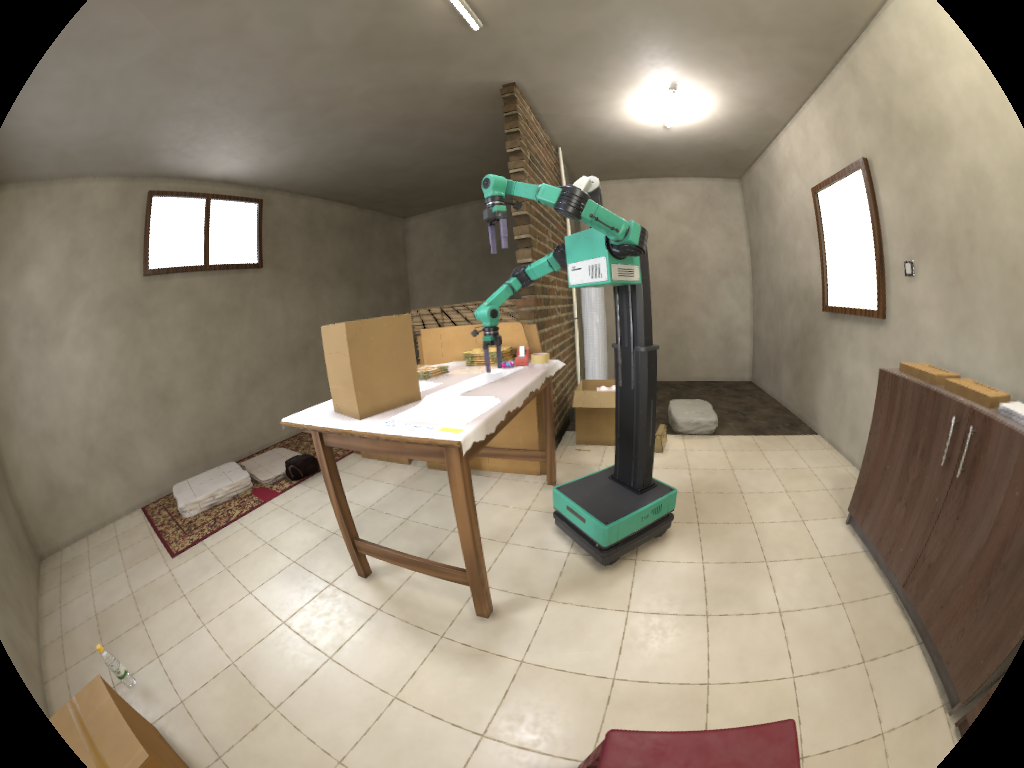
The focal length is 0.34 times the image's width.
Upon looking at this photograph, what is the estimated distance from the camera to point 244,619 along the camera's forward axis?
0.88 m

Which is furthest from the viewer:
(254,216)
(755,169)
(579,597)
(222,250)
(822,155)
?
(755,169)

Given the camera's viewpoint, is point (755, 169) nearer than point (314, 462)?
No

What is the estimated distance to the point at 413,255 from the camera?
503.5 cm

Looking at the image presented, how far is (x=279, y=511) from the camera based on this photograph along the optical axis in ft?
5.73

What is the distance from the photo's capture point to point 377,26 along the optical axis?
993mm

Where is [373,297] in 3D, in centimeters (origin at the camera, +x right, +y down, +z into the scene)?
(-192.1, -120.0, 442.2)

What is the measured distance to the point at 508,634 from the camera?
3.198 ft

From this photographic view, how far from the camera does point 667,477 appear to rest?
191.8 centimetres

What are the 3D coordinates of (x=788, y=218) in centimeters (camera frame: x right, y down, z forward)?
(261.0, -156.2, 225.0)

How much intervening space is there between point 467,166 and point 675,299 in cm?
297.0

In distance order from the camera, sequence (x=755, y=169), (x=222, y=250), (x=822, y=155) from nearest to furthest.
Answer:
1. (x=822, y=155)
2. (x=222, y=250)
3. (x=755, y=169)

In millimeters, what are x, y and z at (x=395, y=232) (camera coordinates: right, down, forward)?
(-1797, -2337, 4767)

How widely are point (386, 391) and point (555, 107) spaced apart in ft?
8.37

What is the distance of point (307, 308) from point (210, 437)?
5.856 feet

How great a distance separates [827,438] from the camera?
1.89 m

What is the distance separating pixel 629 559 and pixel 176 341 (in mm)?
3566

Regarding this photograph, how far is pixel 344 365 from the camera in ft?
3.39

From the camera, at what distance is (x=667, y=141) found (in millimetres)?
2581

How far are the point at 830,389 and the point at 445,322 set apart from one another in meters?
3.10

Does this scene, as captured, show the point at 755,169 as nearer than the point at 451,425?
No

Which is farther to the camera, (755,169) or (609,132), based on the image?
(755,169)

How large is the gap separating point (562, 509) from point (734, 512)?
0.93 m
